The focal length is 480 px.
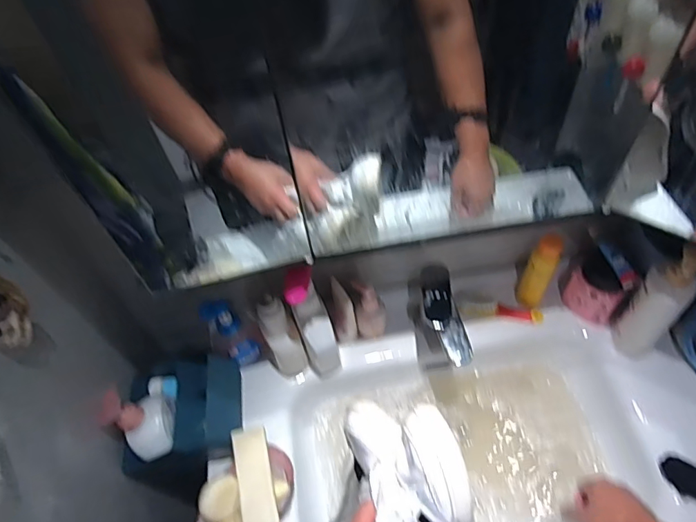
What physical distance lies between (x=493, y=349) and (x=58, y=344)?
0.703 m

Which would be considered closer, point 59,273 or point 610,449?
point 59,273

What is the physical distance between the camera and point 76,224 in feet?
2.327

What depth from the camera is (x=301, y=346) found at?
32.31 inches

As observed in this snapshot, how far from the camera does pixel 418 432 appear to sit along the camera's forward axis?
53.2cm

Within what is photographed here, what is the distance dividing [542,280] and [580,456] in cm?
31.0

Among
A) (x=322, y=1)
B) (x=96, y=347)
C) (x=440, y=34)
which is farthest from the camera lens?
(x=440, y=34)

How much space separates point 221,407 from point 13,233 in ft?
1.225

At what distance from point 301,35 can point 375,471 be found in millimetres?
739

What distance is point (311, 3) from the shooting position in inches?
33.27

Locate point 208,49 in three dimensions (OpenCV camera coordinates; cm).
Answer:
(-25.6, -38.9, 89.2)

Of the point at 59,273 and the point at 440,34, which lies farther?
the point at 440,34

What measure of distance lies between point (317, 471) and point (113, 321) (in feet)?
1.383

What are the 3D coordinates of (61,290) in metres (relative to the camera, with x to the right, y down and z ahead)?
(-0.390, 0.040, 0.669)

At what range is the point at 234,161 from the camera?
904 millimetres

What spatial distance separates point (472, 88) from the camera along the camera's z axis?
949mm

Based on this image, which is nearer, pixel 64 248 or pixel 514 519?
pixel 64 248

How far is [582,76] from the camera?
1085mm

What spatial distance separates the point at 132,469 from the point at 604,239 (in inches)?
33.68

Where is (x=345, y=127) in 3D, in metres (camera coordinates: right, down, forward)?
(-0.004, -0.275, 0.988)

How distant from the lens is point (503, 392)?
87.8cm

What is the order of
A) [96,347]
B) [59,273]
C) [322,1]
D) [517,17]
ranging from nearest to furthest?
[59,273], [96,347], [322,1], [517,17]

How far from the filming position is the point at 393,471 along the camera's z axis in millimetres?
570
